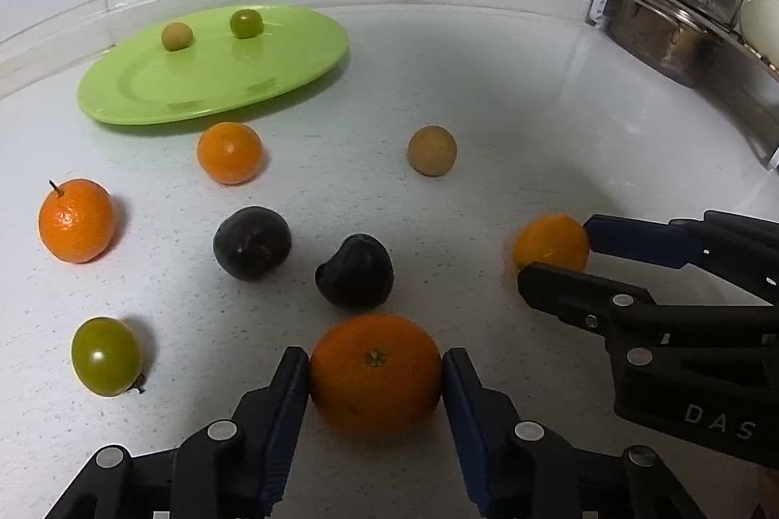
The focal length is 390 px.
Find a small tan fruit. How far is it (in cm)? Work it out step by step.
Position in the image: (430, 148)
Edges: (432, 125), (432, 176)
Span in pixels = 176 - 125 = 51 px
True span ≈ 2.6 cm
Distance from the camera = focal length · true span / span in pixels = 390 · 2.6 / 51 = 19.9 cm
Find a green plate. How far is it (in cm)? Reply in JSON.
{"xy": [140, 82], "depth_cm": 24.3}
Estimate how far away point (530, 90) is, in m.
0.291
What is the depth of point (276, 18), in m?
0.305
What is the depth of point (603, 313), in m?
0.106
